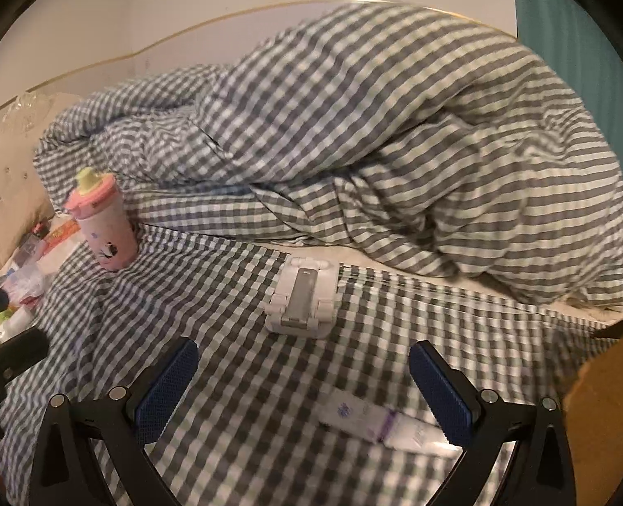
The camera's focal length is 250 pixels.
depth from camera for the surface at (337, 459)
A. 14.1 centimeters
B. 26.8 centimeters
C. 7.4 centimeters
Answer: A
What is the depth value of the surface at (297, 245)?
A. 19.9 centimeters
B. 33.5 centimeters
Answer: B
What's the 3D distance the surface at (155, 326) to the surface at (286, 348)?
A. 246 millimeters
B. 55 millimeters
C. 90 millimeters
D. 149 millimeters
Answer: D
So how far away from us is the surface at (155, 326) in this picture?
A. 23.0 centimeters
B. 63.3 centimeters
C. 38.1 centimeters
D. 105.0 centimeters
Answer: A
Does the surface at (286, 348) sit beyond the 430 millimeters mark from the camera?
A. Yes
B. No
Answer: B
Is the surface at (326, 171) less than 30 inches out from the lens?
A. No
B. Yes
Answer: B
